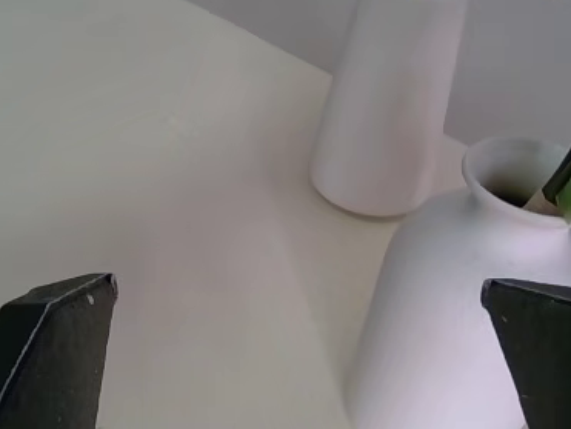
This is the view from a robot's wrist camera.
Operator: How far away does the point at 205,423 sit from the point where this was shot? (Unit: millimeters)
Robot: About 274 millimeters.
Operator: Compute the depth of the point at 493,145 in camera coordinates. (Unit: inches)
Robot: About 8.8 inches.
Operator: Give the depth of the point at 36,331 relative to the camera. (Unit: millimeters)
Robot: About 70 millimeters.
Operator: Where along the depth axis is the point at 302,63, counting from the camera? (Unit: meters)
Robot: About 0.546 meters.
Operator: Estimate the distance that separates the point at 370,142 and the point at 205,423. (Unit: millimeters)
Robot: About 182 millimeters.
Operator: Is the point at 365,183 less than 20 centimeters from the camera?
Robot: No.
